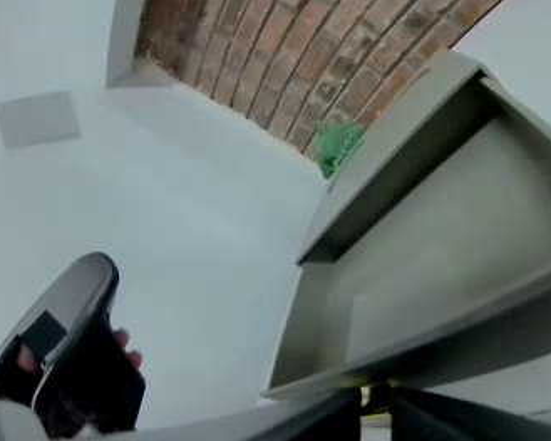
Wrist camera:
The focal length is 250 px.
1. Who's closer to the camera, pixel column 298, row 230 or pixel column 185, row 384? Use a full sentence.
Of pixel column 298, row 230 and pixel column 185, row 384, nearest the camera position is pixel column 185, row 384.
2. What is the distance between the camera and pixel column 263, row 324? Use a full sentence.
The distance between the lens and pixel column 263, row 324 is 56.3 cm.
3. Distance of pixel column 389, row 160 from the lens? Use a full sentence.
The scene depth at pixel column 389, row 160 is 15.7 cm.
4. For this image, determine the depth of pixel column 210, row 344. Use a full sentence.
Pixel column 210, row 344 lies at roughly 51.0 cm from the camera.
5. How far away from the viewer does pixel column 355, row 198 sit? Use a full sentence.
The z-distance from the camera to pixel column 355, row 198 is 18.9 cm.
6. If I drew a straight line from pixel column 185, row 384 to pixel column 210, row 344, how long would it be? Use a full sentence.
As the crow flies, pixel column 185, row 384 to pixel column 210, row 344 is 9.4 cm.
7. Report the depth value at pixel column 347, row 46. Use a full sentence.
The z-distance from the camera to pixel column 347, row 46 is 49.4 cm.
